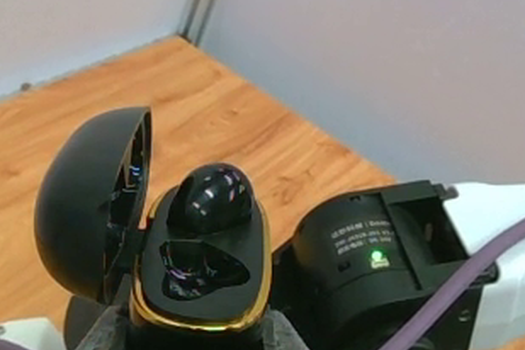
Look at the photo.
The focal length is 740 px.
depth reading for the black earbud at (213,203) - 4.6 inches
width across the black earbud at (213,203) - 0.5 inches
